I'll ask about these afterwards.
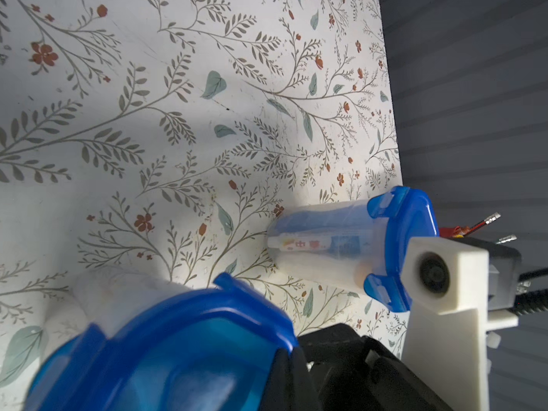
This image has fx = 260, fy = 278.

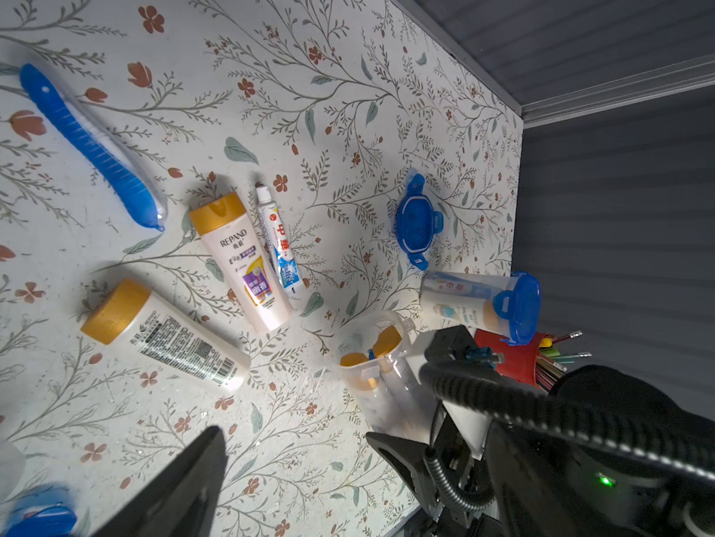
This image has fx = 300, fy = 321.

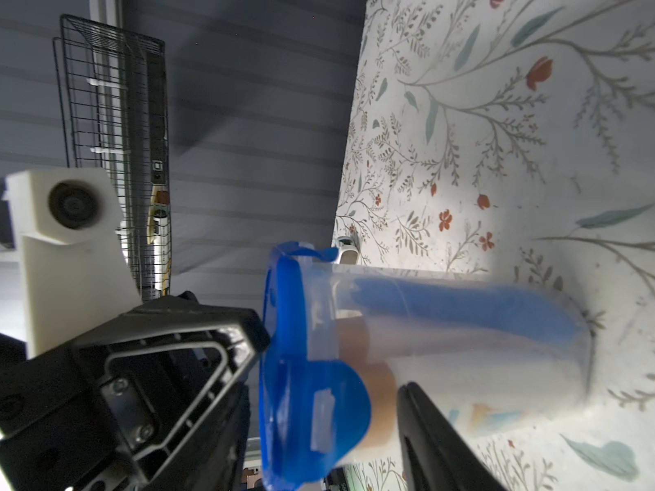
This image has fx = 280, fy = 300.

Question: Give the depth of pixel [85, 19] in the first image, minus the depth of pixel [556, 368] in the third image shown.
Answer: 6.5 cm

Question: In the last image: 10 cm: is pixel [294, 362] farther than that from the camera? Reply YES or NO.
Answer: NO

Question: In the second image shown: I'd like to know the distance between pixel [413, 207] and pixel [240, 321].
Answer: ~28.1 cm

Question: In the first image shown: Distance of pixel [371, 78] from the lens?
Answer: ~44.3 cm

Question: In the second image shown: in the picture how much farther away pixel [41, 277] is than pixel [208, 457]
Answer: ~10.5 cm

